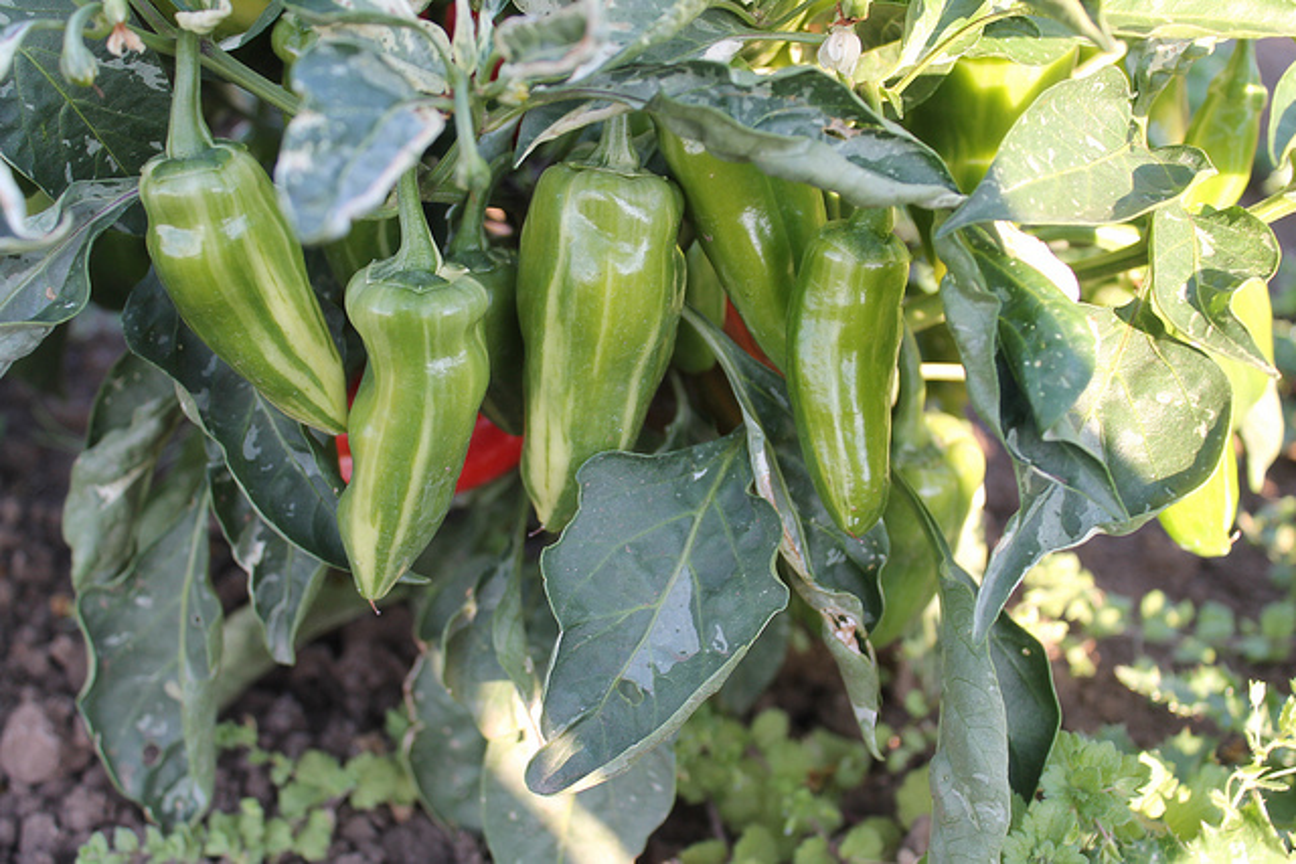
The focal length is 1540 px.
closest to cam between the green leaf at <811, 527> and the large dark green leaf at <782, 126>?
a) the large dark green leaf
b) the green leaf
-> a)
Which one's further back, the pepper stem at <187, 102> or the surface at <1262, 650>?
a) the surface at <1262, 650>
b) the pepper stem at <187, 102>
-> a)
Checking: how far is the green pepper at <408, 399> from my camera right now?
a) 19 in
b) 10 in
c) 73 in
d) 37 in
-> a)
So how far away from us is the surface at <3, 597> in this picture?
a) 62 in
b) 44 in
c) 87 in
d) 31 in
-> d)
please estimate depth for the surface at <284, 274>
a) 10 in
b) 19 in
-> b)
What distance is there between the green leaf at <811, 527> and the pepper stem at <187, 102>?
a) 27 in
b) 10 in
c) 17 in
-> b)
How far is it from the green pepper at <408, 399> over to the large dark green leaf at <782, 126>?
a) 3 in
b) 6 in
c) 4 in
-> b)
